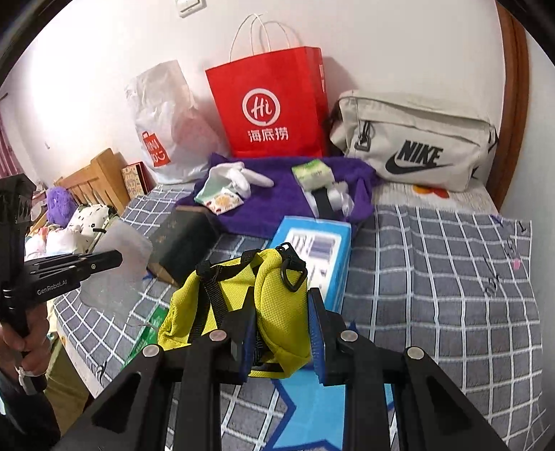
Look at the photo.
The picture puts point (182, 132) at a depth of 0.451 metres.
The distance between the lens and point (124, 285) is 0.197 metres.
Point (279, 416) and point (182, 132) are 0.549 metres apart.
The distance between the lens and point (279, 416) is 0.159 metres.
